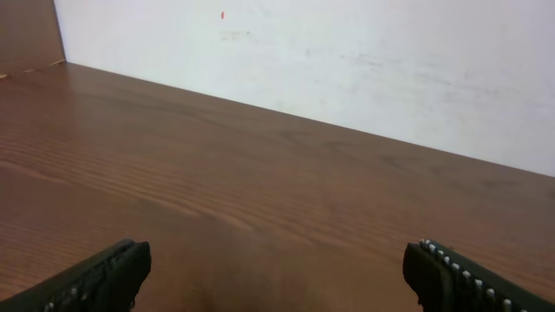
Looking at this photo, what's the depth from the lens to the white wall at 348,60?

Its depth is about 0.534 meters.

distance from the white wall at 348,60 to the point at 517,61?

Around 0.298 meters, point to point.

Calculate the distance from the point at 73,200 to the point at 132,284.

It's about 0.275 meters.

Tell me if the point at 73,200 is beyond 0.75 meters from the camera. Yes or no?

no

